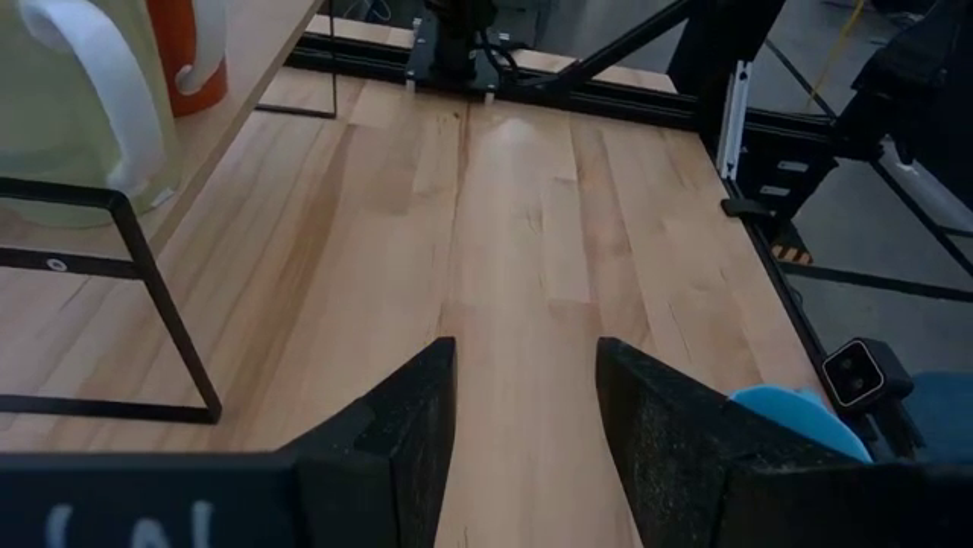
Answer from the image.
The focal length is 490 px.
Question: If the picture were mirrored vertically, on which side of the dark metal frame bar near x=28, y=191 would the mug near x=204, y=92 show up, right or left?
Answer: right

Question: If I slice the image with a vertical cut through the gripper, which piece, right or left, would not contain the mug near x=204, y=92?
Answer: right

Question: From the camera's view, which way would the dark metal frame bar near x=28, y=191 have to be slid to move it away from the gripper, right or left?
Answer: left

